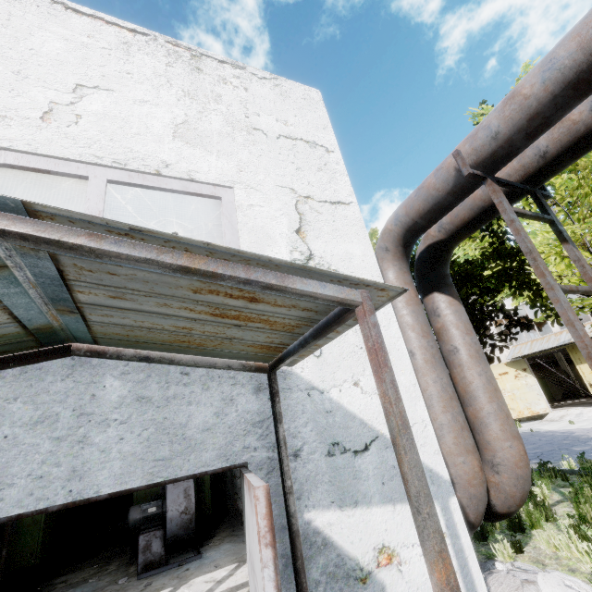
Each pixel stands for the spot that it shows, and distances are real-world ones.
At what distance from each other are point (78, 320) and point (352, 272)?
2822 millimetres

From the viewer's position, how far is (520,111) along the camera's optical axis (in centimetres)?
303

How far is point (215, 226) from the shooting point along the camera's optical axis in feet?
22.5

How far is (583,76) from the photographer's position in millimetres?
2664

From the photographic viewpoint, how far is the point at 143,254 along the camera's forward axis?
1.10 m

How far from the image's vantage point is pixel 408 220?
14.4ft

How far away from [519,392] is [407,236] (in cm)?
2379

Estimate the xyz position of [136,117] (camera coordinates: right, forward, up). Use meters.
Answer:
(-1.85, 3.44, 2.07)

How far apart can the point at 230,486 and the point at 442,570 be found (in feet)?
37.5

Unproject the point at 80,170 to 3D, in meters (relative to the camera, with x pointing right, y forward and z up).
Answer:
(-2.11, 2.90, 1.23)

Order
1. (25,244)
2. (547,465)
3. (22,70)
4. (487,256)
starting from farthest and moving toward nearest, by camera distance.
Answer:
(547,465) > (487,256) > (22,70) > (25,244)

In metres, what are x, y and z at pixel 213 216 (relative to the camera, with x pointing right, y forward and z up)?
(-1.83, 6.55, 1.75)

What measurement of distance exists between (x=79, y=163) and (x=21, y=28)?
6.65ft

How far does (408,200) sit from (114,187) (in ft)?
12.4

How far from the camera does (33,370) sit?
2.05m

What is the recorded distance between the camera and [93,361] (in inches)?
87.1

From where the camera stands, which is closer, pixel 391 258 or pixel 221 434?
pixel 221 434

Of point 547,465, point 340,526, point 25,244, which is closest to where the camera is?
point 25,244

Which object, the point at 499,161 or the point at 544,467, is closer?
the point at 499,161

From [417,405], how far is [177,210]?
5.68 meters

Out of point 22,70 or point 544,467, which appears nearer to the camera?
point 22,70

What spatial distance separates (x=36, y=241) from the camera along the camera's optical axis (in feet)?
3.27

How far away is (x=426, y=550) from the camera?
1064 mm
